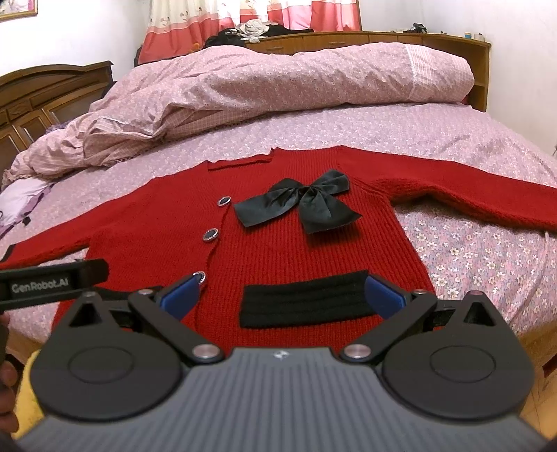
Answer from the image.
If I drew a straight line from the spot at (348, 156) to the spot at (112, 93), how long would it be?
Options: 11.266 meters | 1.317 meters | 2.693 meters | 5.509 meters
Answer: 1.317 meters
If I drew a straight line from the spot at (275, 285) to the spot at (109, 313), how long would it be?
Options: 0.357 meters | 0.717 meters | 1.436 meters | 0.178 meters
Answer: 0.178 meters
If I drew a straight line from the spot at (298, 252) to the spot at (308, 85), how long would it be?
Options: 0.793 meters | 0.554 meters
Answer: 0.554 meters
